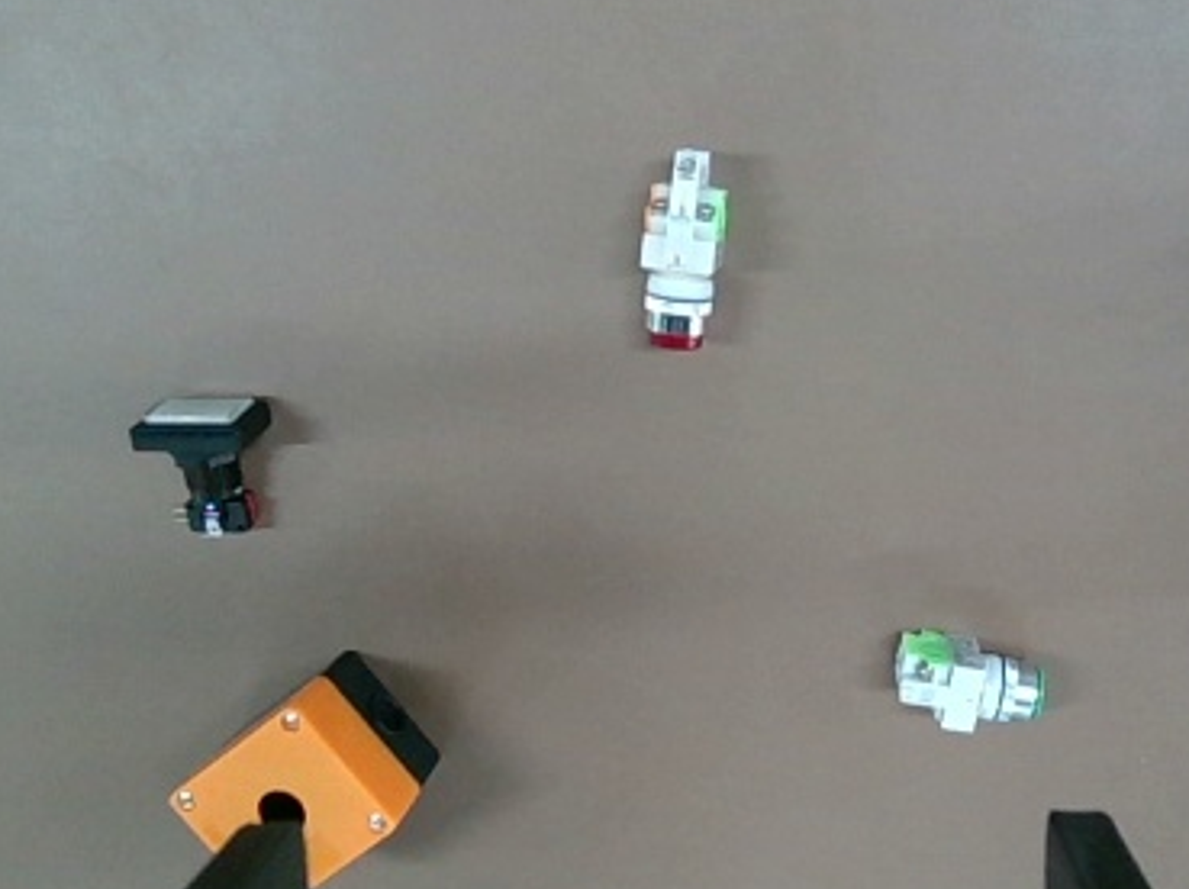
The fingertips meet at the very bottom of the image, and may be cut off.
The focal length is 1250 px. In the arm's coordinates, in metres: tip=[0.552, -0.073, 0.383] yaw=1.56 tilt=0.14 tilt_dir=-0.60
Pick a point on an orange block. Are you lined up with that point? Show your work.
Orange block: at (336, 761)
Going straight down, the gripper lands at: (810, 333)
Offset right in the image ≈ -0.201 m
Offset up in the image ≈ -0.172 m
Image right, in the arm's axes = (cos(yaw), sin(yaw)) = (cos(1.56), sin(1.56)) = (0.011, 1.000)
Image up, in the arm's axes = (-sin(yaw), cos(yaw)) = (-1.000, 0.011)
Move = offset right * image right + offset up * image up = -0.201 * (0.011, 1.000) + (-0.172) * (-1.000, 0.011) = (0.170, -0.203) m
Target = tip + move = (0.552, -0.073) + (0.170, -0.203) = (0.722, -0.276) m
Length of the move = sqrt(0.170^2 + (-0.203)^2) = 0.265 m
Lined up (within 0.02 m)? 0.265 >= 0.02, so no
